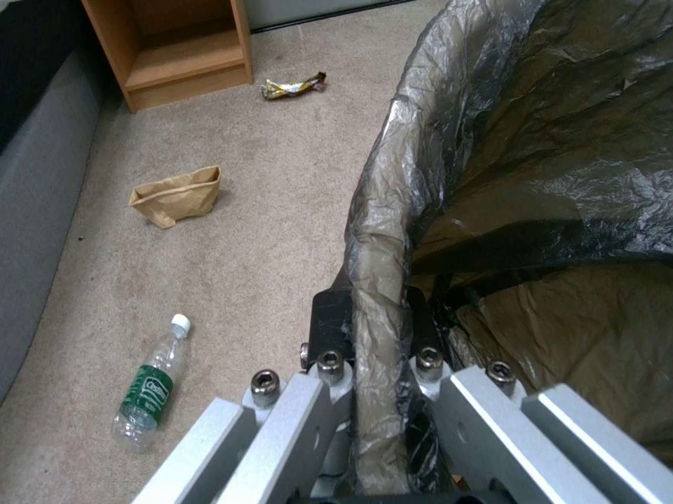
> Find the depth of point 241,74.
Point 241,74 lies at roughly 1032 mm from the camera.
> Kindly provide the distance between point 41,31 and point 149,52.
The real-world distance between point 41,31 and point 149,52 is approximately 323 mm.
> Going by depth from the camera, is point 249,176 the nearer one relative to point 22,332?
no
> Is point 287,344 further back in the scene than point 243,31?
no
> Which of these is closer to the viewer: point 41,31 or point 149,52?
Checking point 41,31 against point 149,52, the one with less depth is point 41,31.
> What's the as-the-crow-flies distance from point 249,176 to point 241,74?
Taking depth into account, point 249,176 and point 241,74 are 355 mm apart.
